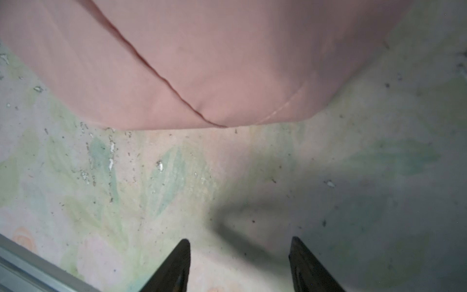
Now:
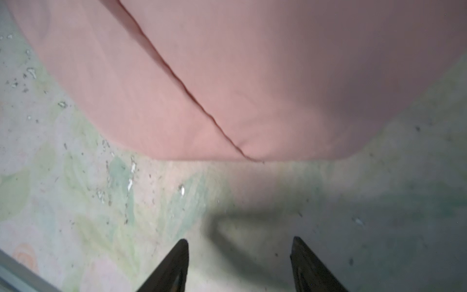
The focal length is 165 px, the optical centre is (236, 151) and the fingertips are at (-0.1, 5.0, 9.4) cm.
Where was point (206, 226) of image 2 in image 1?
[185, 199]
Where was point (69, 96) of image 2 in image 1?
[39, 78]
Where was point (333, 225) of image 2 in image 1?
[305, 189]
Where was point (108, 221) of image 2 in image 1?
[95, 201]
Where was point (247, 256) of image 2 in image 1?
[226, 224]
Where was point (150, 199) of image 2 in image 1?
[131, 177]
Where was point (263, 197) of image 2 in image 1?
[238, 167]
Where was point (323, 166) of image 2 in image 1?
[294, 131]
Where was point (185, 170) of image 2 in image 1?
[161, 146]
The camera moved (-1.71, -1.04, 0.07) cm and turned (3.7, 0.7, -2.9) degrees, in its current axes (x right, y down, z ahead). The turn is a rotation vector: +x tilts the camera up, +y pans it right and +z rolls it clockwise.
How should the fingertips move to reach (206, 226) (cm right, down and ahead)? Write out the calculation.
Same point in image 1: (185, 199)
Lens distortion: small
Without the rotation = (185, 199) rotated by (-3.7, -0.7, 2.9) degrees = (179, 208)
Parallax in x = 179 - 206 = -27 px
Pixels from centre = 179 - 236 = -57 px
Depth = (focal length * move right - pixels from centre * move ahead) / parallax = (165 * (-1.71) - (-57) * 0.07) / (-27) = (-282.15 - (-3.99)) / (-27) = -278.16 / (-27) = 10.3 cm
Right of the camera ~ -1.9 cm
Down from the camera ~ 4.4 cm
From the fingertips = (right, down, depth) - fingertips = (-1.9, 4.4, 10.3) - (-0.1, 5.0, 9.4) = (-1.8, -0.6, 0.9) cm
Between the fingers? maybe
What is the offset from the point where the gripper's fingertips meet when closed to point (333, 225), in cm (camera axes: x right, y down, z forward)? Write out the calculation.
Same point in image 1: (305, 189)
Lens distortion: small
Without the rotation = (305, 189) rotated by (-3.7, -0.7, 2.9) degrees = (302, 204)
Parallax in x = 302 - 333 = -31 px
Pixels from centre = 302 - 236 = 66 px
Depth = (focal length * move right - pixels from centre * move ahead) / parallax = (165 * (-1.71) - 66 * 0.07) / (-31) = (-282.15 - 4.62) / (-31) = -286.77 / (-31) = 9.3 cm
Right of the camera ~ 5.4 cm
Down from the camera ~ 3.9 cm
From the fingertips = (right, down, depth) - fingertips = (5.4, 3.9, 9.3) - (-0.1, 5.0, 9.4) = (5.5, -1.1, -0.1) cm
Between the fingers? no
